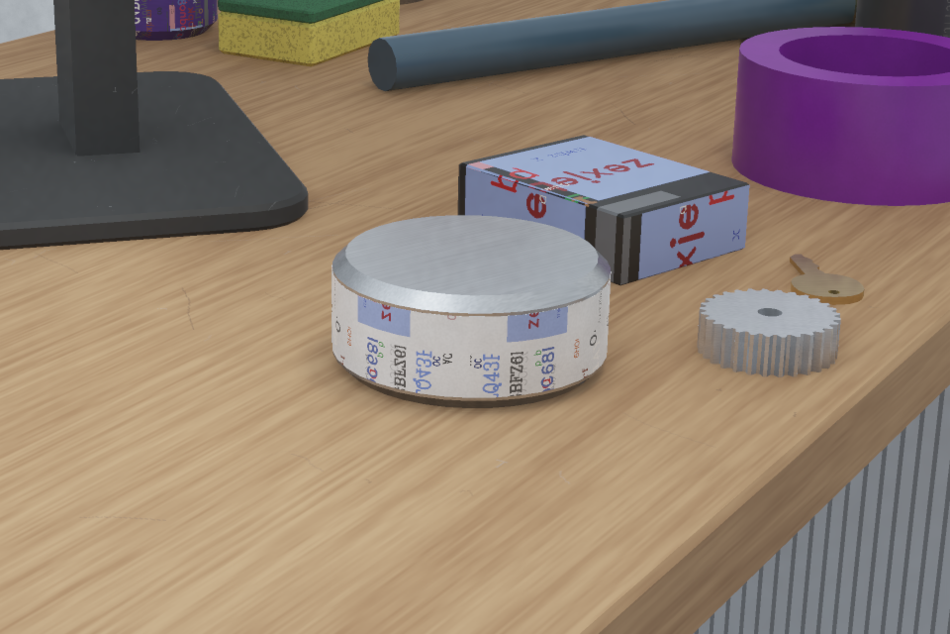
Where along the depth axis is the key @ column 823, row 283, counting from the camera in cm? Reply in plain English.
The distance from the camera to the key @ column 823, row 283 is 69.1 centimeters.
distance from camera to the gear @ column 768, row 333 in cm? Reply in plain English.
The estimated depth of the gear @ column 768, row 333 from the camera is 61.5 centimeters.
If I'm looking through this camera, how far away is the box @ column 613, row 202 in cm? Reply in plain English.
The camera is separated from the box @ column 613, row 202 by 69.8 centimeters.
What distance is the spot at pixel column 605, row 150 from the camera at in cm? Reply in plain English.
From the lens, the spot at pixel column 605, row 150 is about 76.2 centimeters away.
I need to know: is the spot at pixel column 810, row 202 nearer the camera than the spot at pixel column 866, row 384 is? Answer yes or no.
No
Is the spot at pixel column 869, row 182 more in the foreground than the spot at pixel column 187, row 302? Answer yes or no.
No
